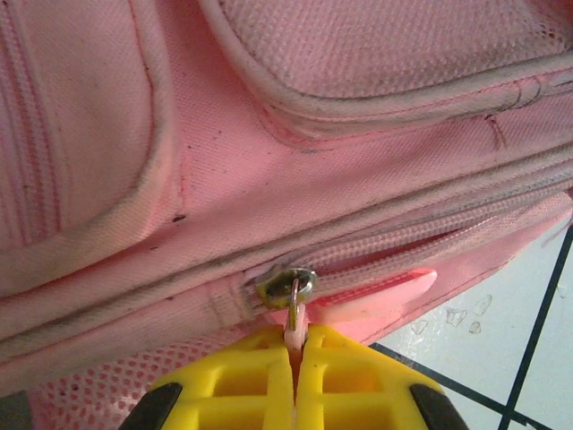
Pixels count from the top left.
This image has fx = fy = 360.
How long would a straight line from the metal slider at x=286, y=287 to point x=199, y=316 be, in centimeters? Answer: 2.2 cm.
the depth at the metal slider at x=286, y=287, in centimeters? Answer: 8.3 cm.
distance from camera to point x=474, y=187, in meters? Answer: 0.092 m.
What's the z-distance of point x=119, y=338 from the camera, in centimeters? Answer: 8.3 cm.
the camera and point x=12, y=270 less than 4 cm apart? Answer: No.
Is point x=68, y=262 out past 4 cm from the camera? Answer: Yes.
